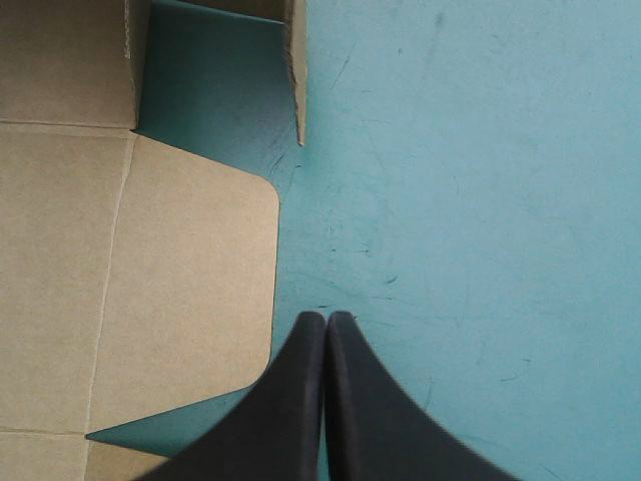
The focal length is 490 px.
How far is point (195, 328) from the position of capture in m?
0.282

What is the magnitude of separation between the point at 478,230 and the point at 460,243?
14 mm

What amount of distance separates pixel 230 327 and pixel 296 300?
41 mm

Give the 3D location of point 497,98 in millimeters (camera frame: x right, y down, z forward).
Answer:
(118, -78, 329)

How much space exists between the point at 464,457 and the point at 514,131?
292 millimetres

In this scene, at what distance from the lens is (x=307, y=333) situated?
10.4cm

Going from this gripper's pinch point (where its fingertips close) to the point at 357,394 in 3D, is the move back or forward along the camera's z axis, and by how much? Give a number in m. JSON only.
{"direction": "back", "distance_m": 0.040}

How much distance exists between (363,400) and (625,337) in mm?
273

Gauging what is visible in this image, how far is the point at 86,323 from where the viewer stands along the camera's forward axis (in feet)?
0.921

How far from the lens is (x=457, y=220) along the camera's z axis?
0.306 metres

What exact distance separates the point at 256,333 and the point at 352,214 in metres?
0.091

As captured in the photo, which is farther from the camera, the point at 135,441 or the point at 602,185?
the point at 602,185

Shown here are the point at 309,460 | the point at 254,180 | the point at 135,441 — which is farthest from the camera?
the point at 254,180

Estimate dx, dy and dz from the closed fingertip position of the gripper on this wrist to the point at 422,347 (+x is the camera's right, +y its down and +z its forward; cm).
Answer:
(5.8, 4.2, 16.2)

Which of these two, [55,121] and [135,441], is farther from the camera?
[55,121]

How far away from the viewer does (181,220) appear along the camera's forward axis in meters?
0.299

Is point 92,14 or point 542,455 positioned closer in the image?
point 542,455

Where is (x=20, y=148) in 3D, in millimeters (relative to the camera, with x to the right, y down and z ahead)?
(-185, -42, 309)

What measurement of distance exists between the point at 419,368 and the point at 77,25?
1.016 feet

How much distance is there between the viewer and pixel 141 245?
29.4 centimetres

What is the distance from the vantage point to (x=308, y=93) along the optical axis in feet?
1.072

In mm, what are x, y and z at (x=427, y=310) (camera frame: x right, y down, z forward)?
(63, 54, 291)

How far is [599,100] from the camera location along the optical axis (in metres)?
0.330

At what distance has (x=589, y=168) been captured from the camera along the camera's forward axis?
1.041 feet

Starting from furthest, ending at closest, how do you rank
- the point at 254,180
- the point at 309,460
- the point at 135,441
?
1. the point at 254,180
2. the point at 135,441
3. the point at 309,460

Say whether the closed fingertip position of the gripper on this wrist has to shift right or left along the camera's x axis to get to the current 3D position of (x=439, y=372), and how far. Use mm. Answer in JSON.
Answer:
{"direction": "right", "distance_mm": 66}

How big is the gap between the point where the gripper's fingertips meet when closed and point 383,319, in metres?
0.172
